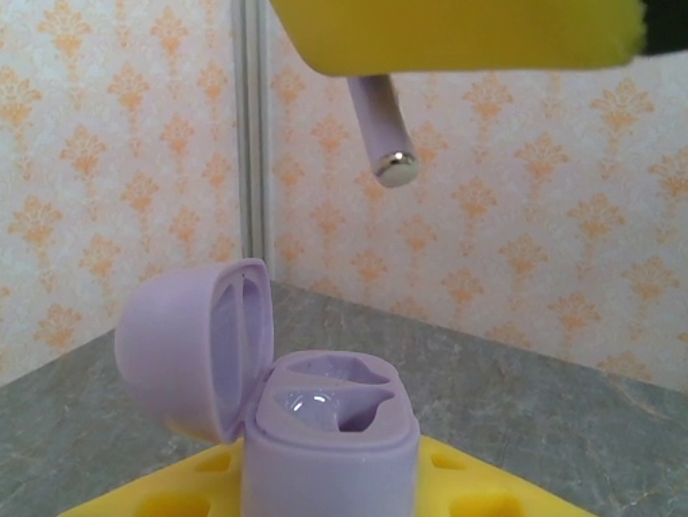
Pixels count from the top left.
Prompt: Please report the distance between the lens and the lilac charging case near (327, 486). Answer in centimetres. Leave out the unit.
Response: 5.1

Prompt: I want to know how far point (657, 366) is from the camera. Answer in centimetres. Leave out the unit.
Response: 64.3

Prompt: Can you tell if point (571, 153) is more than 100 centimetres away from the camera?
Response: no

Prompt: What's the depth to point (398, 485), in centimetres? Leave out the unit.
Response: 5.3

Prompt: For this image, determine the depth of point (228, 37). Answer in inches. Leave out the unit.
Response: 29.0

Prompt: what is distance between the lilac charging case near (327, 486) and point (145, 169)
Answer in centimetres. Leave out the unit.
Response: 66.3

